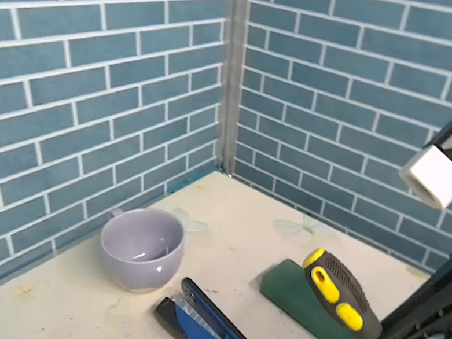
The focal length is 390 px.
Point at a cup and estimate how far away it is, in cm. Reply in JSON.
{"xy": [141, 235], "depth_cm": 59.5}
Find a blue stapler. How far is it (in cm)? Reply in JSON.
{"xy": [187, 314], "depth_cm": 50.0}
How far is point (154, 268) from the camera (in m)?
0.51
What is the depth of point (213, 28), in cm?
74.9
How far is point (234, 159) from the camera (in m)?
0.91
